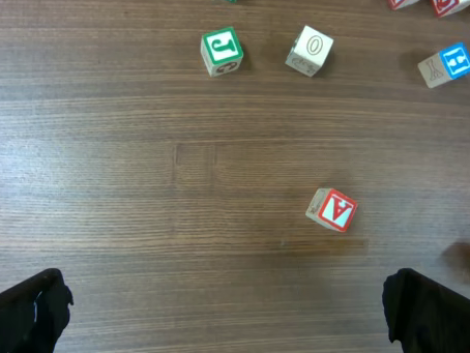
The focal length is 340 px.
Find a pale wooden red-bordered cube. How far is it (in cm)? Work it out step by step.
Pixel: (332, 207)
Endpoints: (313, 200), (351, 219)
Size in the image = sqrt((351 - 313)**2 + (219 - 200)**2) = 42 px
Physical size ~ 3.7 cm
Distance from the camera = focal length * physical size / size in the image = 340 * 3.7 / 42 = 30.0 cm
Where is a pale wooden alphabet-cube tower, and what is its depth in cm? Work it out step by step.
Pixel: (310, 52)
Endpoints: (295, 44), (325, 60)
Size in the image = sqrt((325 - 295)**2 + (60 - 44)**2) = 34 px
Physical size ~ 3.1 cm
Distance from the camera = focal length * physical size / size in the image = 340 * 3.1 / 34 = 31.0 cm
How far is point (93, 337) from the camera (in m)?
0.292
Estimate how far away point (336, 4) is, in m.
0.347
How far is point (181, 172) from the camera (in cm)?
31.3
